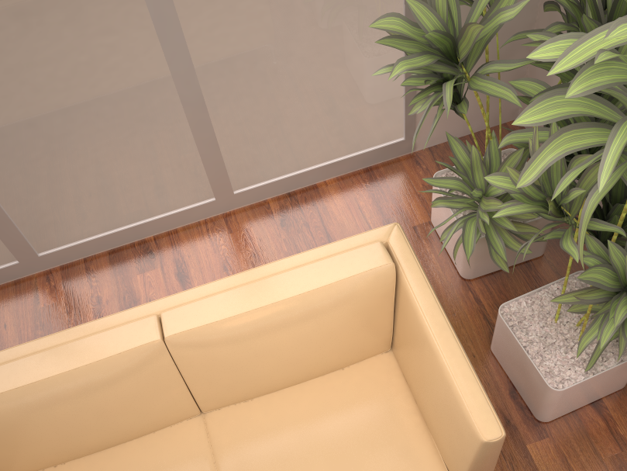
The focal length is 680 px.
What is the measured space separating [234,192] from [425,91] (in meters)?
1.27

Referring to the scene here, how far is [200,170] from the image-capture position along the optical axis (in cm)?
334

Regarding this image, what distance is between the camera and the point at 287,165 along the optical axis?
138 inches

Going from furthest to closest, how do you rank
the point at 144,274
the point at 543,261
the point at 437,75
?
1. the point at 144,274
2. the point at 543,261
3. the point at 437,75

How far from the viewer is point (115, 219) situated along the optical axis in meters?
3.41

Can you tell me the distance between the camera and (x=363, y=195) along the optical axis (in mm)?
3577

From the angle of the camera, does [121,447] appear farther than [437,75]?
No

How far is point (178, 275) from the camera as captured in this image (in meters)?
3.40

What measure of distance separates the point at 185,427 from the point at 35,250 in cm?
144

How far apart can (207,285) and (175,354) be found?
267 millimetres

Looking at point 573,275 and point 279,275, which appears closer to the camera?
point 279,275

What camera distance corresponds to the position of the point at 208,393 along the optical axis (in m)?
2.40

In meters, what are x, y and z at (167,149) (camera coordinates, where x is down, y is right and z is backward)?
(-0.39, -0.66, -3.19)

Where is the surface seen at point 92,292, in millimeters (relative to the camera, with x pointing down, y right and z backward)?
(285, -1098, -3391)

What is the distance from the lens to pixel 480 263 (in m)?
3.10

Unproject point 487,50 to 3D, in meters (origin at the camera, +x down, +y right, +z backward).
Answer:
(-0.66, 0.62, -2.56)

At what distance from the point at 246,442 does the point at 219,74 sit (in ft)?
5.05

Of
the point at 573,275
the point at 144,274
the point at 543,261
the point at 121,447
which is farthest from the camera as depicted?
the point at 144,274

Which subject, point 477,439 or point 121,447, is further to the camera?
point 121,447

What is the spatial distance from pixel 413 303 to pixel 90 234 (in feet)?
6.17

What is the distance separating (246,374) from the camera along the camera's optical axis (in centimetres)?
237

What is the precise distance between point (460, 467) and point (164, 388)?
3.38 ft

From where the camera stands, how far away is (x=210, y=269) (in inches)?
134
